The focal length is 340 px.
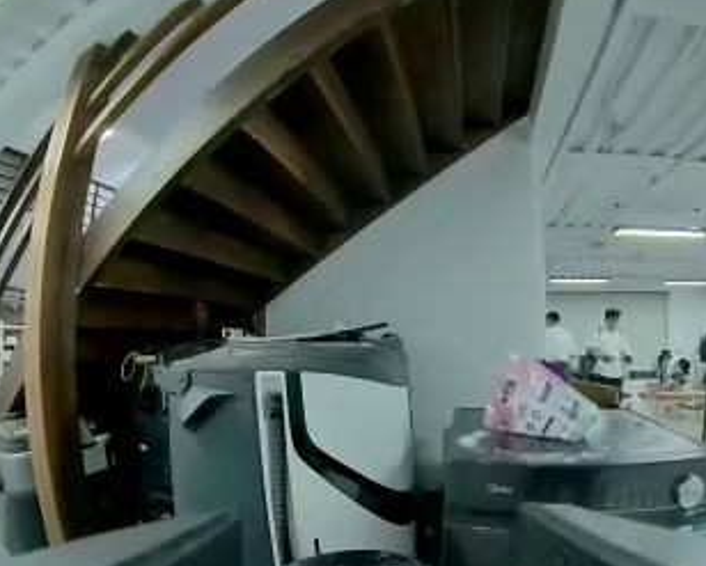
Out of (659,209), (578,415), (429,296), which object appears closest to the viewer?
(578,415)

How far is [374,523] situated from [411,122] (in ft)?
5.235

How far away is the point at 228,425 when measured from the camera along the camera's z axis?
30.70 inches

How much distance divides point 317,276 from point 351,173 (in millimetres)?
723

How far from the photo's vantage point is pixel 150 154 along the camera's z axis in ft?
3.688

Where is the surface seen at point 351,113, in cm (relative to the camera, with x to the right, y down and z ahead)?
(-1.1, -70.2, 139.6)

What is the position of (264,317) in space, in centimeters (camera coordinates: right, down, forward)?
(-59.4, 22.3, 229.6)

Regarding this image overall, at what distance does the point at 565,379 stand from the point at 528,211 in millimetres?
1430

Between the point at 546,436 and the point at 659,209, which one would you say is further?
the point at 659,209

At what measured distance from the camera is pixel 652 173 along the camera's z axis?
7.726 ft

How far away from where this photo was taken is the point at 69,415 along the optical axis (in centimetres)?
104.2

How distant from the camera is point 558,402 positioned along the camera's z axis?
68.5 centimetres

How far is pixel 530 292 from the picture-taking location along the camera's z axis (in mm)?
1903

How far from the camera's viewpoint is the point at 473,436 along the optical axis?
72.1 cm

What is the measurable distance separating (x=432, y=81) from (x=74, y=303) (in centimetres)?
171.9

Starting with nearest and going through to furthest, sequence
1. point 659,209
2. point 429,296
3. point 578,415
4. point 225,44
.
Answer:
point 578,415, point 225,44, point 429,296, point 659,209

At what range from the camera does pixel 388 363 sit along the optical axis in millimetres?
882

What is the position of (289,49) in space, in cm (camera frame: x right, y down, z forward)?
(-20.2, -73.3, 100.8)

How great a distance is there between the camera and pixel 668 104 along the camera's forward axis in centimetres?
165.4

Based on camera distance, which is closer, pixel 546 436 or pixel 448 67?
pixel 546 436

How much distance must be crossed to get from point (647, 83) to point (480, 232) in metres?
1.408

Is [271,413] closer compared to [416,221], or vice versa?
[271,413]

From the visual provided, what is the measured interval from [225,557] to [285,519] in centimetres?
82.4
